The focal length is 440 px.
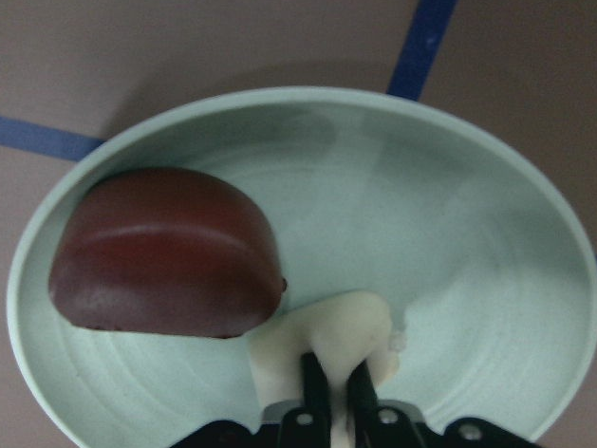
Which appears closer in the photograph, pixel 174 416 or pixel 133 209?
pixel 133 209

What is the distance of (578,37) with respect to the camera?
12.2 centimetres

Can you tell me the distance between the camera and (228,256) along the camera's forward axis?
114 millimetres

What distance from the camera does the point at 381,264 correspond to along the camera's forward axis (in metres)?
0.157

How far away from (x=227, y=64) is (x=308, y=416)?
0.099 meters

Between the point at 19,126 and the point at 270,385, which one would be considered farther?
the point at 270,385

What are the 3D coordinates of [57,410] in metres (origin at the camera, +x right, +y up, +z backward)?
(-0.091, -0.070, -0.166)

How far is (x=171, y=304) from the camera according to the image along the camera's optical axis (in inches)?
4.58

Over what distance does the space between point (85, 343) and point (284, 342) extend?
76mm

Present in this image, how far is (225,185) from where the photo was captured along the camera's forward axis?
0.425ft

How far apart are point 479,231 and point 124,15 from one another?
0.124 m

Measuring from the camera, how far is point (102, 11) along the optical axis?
0.119m

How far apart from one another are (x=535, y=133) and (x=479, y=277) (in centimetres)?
5.2

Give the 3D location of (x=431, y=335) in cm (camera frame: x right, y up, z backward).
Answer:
(5.3, -4.4, -17.4)

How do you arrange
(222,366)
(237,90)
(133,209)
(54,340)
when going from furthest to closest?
(222,366)
(54,340)
(237,90)
(133,209)

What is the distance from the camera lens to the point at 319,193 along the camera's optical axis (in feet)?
0.468

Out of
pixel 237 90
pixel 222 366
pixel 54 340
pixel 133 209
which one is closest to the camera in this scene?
pixel 133 209

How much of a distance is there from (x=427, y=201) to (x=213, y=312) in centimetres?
7.5

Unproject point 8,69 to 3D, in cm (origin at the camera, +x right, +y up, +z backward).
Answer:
(-8.4, 4.5, -12.7)

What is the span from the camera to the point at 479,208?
13.7 centimetres

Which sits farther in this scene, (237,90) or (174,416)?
(174,416)

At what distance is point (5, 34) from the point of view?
122mm

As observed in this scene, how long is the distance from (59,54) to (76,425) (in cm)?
13.7
